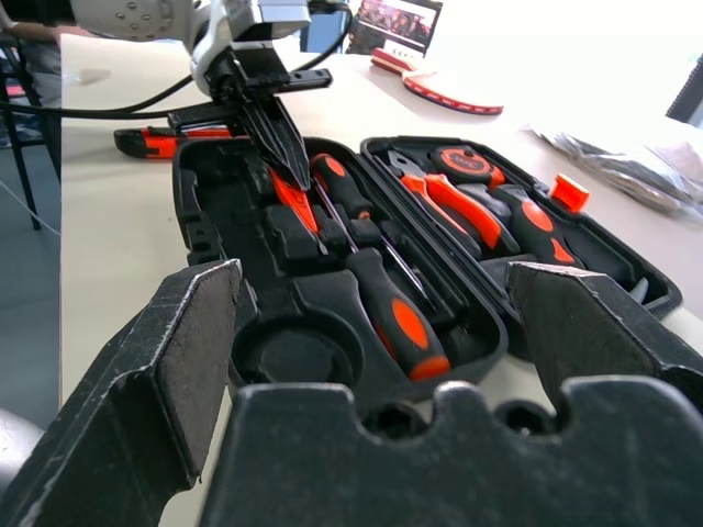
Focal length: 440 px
Question: Range to the spot at pixel [404, 284]? (Unit: cm) Round it.
Answer: 24

Question: Range to the spot at pixel [436, 179]? (Unit: cm) Round it.
Answer: 33

Question: Range to the spot at pixel [462, 332]? (Unit: cm) Round it.
Answer: 23

Question: Range to the spot at pixel [358, 373]? (Unit: cm) Round it.
Answer: 19

